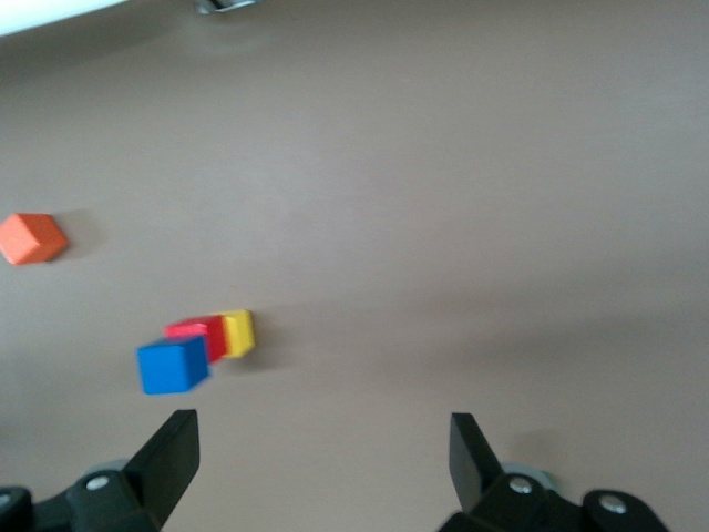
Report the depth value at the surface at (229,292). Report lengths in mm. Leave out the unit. 563
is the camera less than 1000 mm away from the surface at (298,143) Yes.
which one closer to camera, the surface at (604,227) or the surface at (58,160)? surface at (604,227)
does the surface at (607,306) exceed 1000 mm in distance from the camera No.
